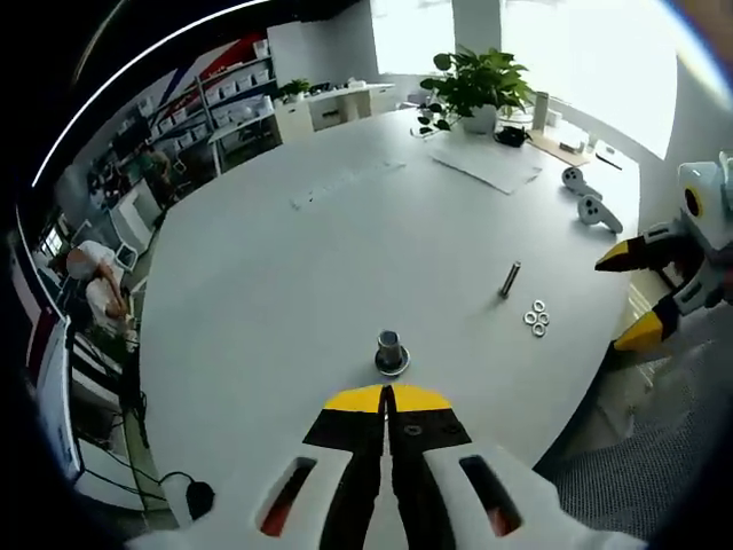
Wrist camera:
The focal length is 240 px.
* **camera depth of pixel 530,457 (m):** 0.164
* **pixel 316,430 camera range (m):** 0.068
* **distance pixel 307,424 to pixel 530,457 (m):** 0.244
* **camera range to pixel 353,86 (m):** 2.666
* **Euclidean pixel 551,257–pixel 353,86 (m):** 3.651
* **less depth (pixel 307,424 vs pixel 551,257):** pixel 307,424
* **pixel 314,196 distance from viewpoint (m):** 0.510
